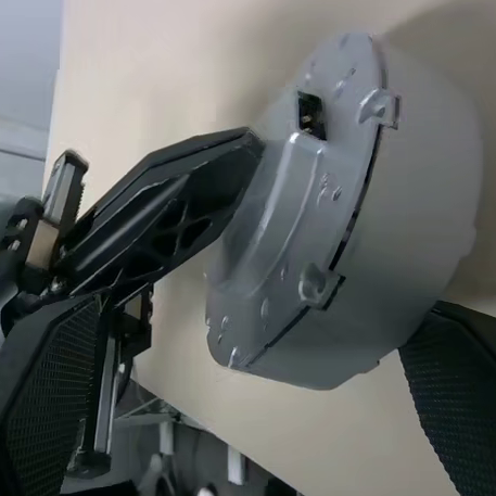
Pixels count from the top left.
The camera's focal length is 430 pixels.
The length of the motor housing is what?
around 72 millimetres
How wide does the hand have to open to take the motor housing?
It measures about 50 millimetres.
